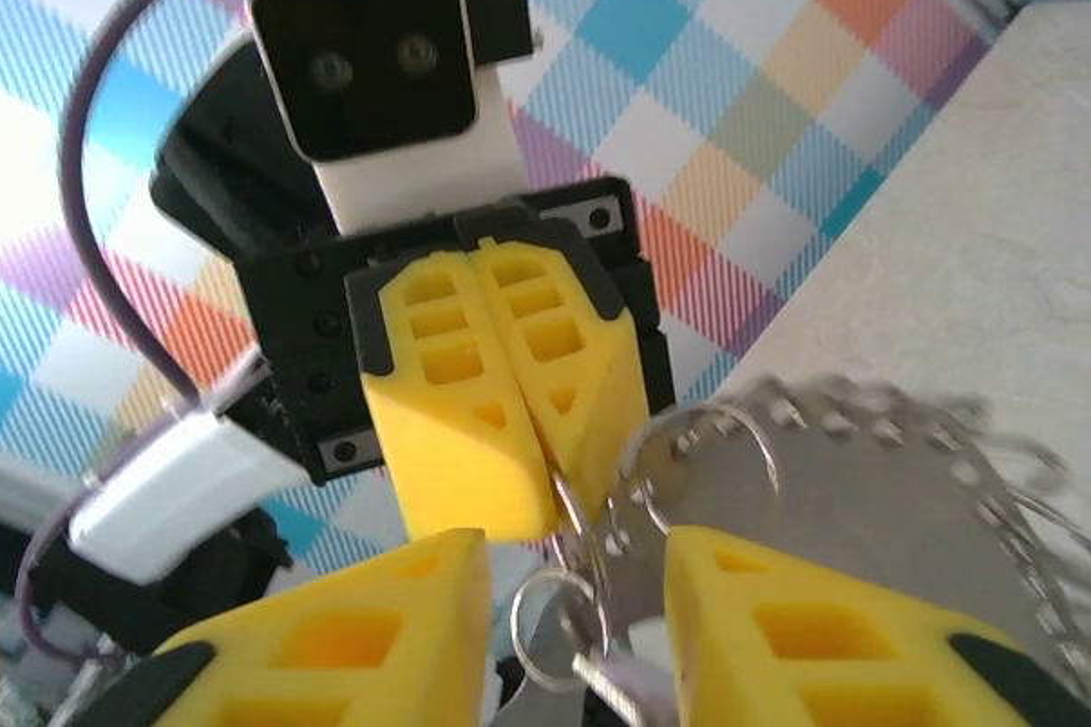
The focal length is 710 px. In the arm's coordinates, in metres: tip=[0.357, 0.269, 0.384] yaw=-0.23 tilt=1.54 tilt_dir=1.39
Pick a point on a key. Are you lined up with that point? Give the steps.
Key: at (625, 677)
Spot straight below the gripper: below the picture
Error right in the picture ≈ -0.013 m
Error up in the picture ≈ -0.001 m
Picture right, in the arm's axes = (cos(yaw), sin(yaw)) = (cos(-0.23), sin(-0.23)) = (0.974, -0.228)
Picture up, in the arm's axes = (-sin(yaw), cos(yaw)) = (0.228, 0.974)
Move = error right · picture right + error up · picture up = -0.013 · (0.974, -0.228) + (-0.001) · (0.228, 0.974) = (-0.013, 0.002) m
Target = tip + move = (0.357, 0.269) + (-0.013, 0.002) = (0.344, 0.271) m
Length of the move = √((-0.013)² + 0.002²) = 0.013 m
Lined up (within 0.02 m)? 0.013 < 0.02, so yes
